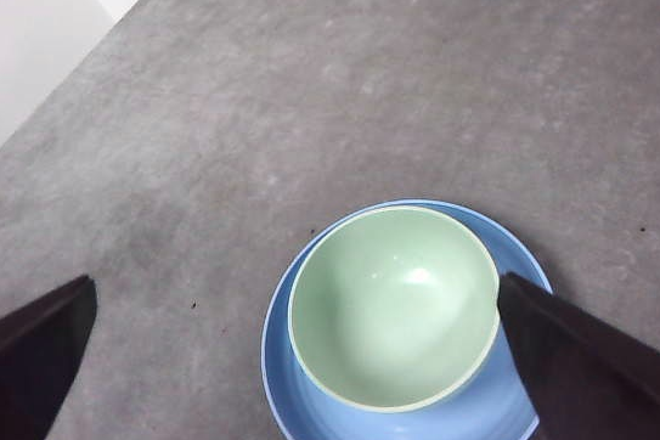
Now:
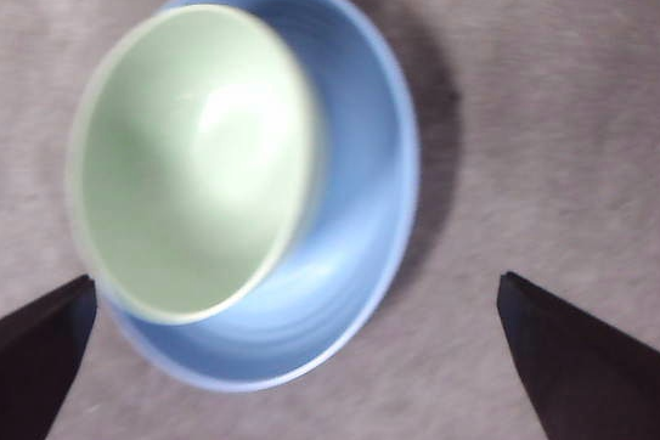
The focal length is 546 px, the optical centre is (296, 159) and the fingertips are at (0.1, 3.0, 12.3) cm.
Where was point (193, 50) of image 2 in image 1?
[399, 235]
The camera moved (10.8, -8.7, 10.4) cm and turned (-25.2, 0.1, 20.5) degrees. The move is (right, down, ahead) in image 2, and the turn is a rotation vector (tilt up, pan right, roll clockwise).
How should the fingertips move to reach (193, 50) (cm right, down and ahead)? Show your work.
Match in image 1: (399, 235)
Lens distortion: small
Without the rotation = (399, 235) rotated by (25.2, -0.1, -20.5) degrees = (380, -50)
Parallax in x = 380 − 193 = 187 px
Pixels from centre = 380 − 296 = 84 px
Depth = (focal length × move right − pixels from centre × move ahead) / parallax = (546 × 10.8 − 84 × 10.4) / 187 = (5896.8 − 873.6) / 187 = 5023.2 / 187 = 26.9 cm
Right of the camera = (x − centre x) × depth / focal length = (193 − 296) × 26.9 / 546 = -5.1 cm
Down from the camera = (y − centre y) × depth / focal length = (50 − 159) × 26.9 / 546 = -5.4 cm
Offset = (right, down, depth) − fingertips = (-5.1, -5.4, 26.9) − (0.1, 3.0, 12.3) = (-5.2, -8.4, 14.6) cm
Between the fingers? no
